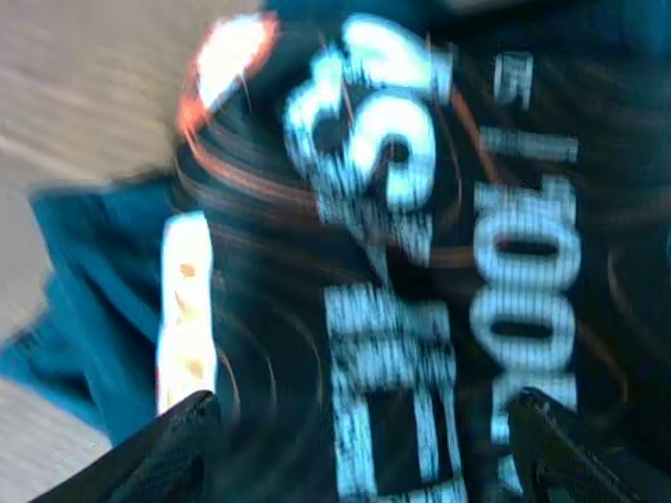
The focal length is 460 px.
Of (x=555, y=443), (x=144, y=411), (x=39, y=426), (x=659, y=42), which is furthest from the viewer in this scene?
(x=39, y=426)

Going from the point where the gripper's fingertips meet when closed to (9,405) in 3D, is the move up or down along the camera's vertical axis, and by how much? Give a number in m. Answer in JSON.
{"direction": "down", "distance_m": 0.046}

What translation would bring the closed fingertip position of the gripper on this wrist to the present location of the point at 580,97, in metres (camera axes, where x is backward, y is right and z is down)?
(-0.056, 0.080, -0.088)

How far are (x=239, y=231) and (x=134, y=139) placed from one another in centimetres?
12.8

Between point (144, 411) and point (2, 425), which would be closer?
point (144, 411)

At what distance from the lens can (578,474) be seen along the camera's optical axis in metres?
0.064

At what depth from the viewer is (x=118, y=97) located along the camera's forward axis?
0.255m

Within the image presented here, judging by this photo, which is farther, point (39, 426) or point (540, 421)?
point (39, 426)

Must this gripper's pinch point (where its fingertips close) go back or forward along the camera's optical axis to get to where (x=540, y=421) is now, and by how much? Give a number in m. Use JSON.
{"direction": "back", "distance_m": 0.018}

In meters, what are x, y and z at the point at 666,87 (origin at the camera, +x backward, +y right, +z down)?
(-0.142, 0.110, -0.055)

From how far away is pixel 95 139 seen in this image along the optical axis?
254mm

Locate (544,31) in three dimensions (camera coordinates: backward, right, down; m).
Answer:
(-0.168, 0.080, -0.084)

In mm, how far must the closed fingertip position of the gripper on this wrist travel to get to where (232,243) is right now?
86

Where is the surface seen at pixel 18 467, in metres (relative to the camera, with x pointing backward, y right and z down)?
(-0.240, -0.161, 0.110)

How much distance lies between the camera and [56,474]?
0.237 metres

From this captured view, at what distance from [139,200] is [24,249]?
11.5 cm

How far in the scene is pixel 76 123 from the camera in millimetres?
256

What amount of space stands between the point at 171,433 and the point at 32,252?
0.735 ft

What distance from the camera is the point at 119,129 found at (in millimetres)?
253

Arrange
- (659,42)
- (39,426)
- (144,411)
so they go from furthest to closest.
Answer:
(39,426) > (144,411) > (659,42)

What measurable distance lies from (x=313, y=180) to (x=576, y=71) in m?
0.100

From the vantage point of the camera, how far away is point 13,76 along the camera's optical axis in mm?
264

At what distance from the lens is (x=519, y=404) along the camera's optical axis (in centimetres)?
8.9

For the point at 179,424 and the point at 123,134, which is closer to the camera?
the point at 179,424

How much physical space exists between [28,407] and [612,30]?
31.5cm

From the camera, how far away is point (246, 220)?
0.528ft

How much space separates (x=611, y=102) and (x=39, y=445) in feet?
0.988
